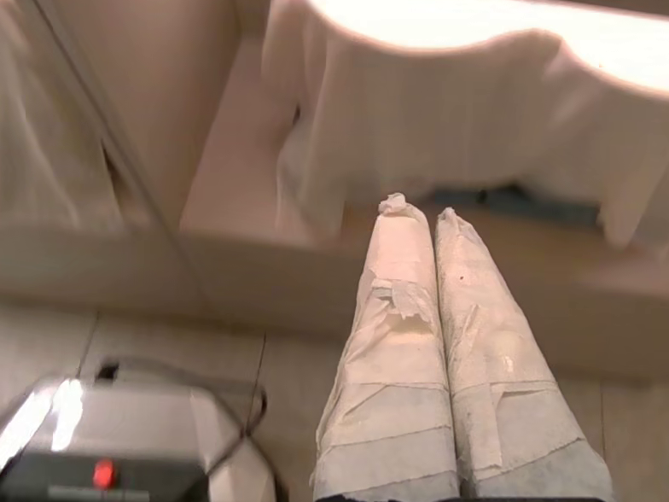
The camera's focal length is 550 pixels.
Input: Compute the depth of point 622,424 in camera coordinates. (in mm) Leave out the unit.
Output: 1002
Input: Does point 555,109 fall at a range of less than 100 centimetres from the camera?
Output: yep
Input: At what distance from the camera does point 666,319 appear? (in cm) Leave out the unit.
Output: 74.7
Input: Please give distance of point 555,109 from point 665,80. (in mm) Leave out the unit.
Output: 105
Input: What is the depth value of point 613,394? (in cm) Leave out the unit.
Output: 102.6
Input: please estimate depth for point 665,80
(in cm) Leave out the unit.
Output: 51.2
